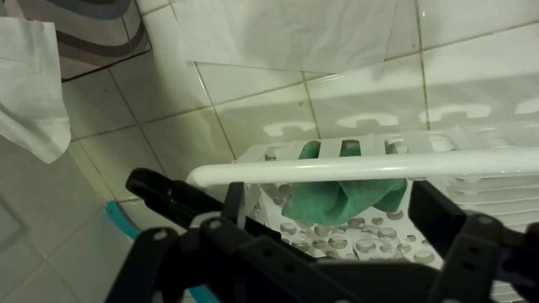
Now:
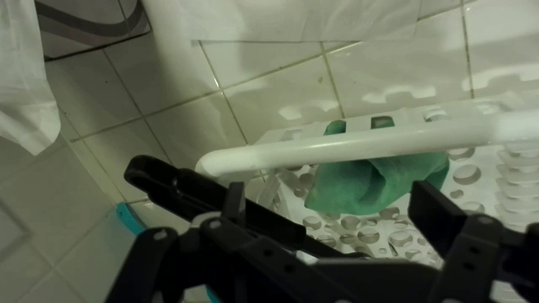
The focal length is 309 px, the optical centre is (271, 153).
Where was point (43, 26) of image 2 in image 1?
[61, 51]
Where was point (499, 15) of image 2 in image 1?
[451, 63]
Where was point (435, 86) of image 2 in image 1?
[398, 116]
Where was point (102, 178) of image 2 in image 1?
[94, 178]
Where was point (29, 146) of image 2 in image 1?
[43, 155]
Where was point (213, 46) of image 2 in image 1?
[207, 67]
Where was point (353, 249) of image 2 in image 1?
[323, 253]
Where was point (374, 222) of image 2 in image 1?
[343, 230]
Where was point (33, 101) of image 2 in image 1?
[47, 116]
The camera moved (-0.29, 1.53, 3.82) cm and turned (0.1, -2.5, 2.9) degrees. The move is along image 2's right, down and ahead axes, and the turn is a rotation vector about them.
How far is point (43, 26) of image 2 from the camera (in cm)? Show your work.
In image 1: (61, 51)
Lens distortion: small
With the camera's turn undone = (61, 51) rotated by (-0.1, 2.5, -2.9) degrees = (76, 65)
Shift in y = 65 - 26 = 39 px
Pixels from centre = 65 - 153 = -88 px
Depth = (focal length · move down - pixels from centre · move ahead) / shift = (309 · 1.53 - (-88) · 3.82) / 39 = (472.77 - (-336.16)) / 39 = 808.93 / 39 = 20.7 cm
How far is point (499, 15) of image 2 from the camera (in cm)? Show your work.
In image 1: (451, 63)
Lens distortion: small
With the camera's turn undone = (451, 63) rotated by (-0.1, 2.5, -2.9) degrees = (464, 52)
Shift in y = 52 - 15 = 37 px
Pixels from centre = 52 - 153 = -101 px
Depth = (focal length · move down - pixels from centre · move ahead) / shift = (309 · 1.53 - (-101) · 3.82) / 37 = (472.77 - (-385.82)) / 37 = 858.59 / 37 = 23.2 cm
